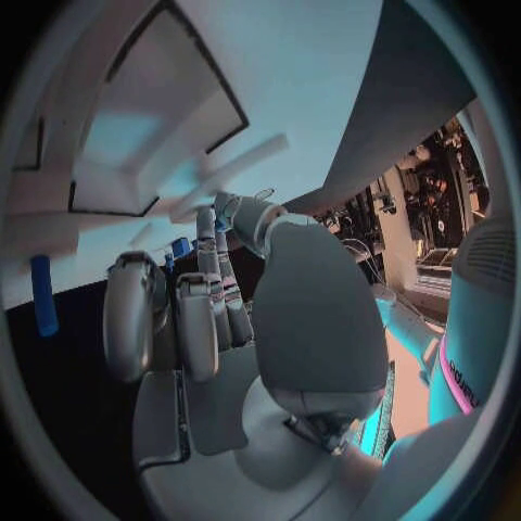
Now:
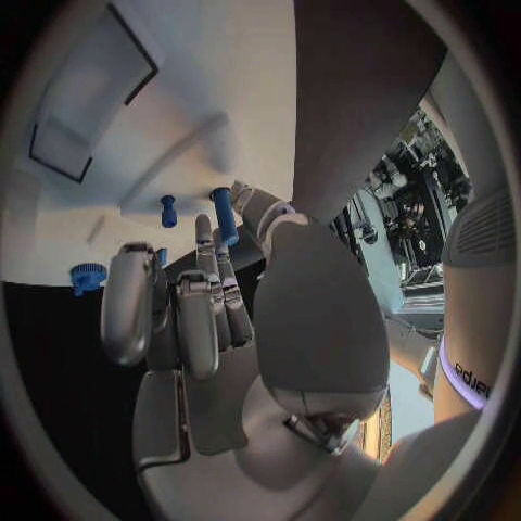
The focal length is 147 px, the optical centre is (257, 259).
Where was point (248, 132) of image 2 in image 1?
[300, 146]
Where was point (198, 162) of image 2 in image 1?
[252, 172]
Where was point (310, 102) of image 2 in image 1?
[359, 120]
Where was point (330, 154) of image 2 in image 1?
[364, 152]
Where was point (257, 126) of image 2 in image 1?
[309, 141]
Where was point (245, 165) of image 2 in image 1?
[291, 169]
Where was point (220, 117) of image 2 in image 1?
[280, 138]
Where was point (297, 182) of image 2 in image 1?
[330, 174]
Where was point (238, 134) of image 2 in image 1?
[291, 148]
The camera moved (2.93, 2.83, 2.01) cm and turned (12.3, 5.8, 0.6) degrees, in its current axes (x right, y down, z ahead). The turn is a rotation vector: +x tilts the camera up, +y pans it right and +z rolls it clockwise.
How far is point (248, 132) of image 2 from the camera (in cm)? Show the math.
In image 1: (300, 146)
Lens distortion: too large to triangulate
Depth ≈ 9.4 cm
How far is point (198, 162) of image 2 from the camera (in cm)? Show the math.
In image 1: (252, 172)
Lens distortion: too large to triangulate
Depth ≈ 9.7 cm
